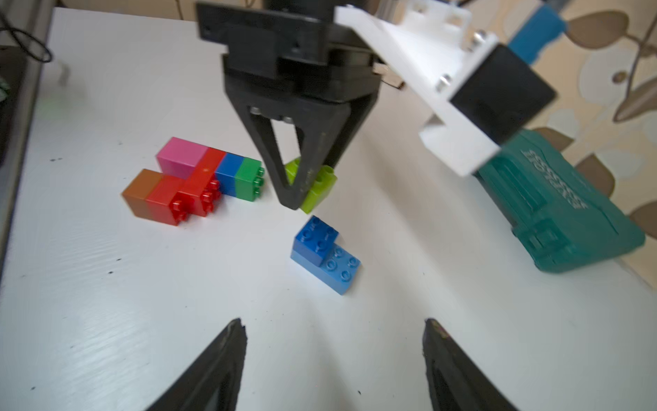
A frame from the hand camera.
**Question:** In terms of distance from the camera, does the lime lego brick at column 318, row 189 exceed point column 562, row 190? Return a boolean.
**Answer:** false

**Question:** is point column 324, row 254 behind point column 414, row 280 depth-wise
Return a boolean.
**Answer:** false

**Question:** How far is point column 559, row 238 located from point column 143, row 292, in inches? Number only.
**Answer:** 18.2

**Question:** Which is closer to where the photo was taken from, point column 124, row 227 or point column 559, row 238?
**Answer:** point column 124, row 227

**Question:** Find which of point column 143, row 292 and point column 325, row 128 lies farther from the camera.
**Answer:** point column 143, row 292

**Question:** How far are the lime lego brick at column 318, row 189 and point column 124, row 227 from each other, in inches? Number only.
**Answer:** 7.5

